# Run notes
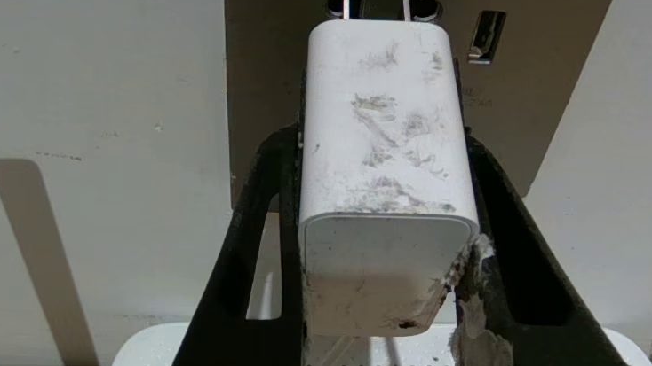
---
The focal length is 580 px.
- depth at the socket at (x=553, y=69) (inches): 6
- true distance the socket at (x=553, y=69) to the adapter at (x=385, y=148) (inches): 3
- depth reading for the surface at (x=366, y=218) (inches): 3
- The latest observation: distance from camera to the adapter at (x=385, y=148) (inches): 3
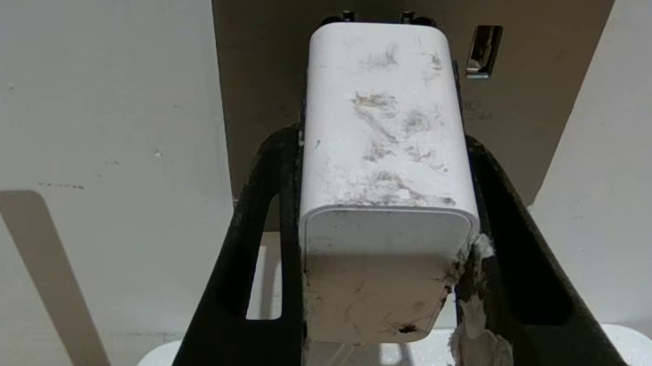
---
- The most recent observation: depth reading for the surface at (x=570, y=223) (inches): 7
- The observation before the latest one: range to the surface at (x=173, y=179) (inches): 7
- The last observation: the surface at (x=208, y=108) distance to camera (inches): 6
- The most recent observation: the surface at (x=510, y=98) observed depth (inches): 6
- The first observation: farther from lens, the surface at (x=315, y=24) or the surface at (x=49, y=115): surface at (x=49, y=115)
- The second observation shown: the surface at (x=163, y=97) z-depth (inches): 6
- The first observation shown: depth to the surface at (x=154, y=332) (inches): 9
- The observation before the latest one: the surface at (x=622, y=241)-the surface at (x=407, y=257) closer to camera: surface at (x=407, y=257)
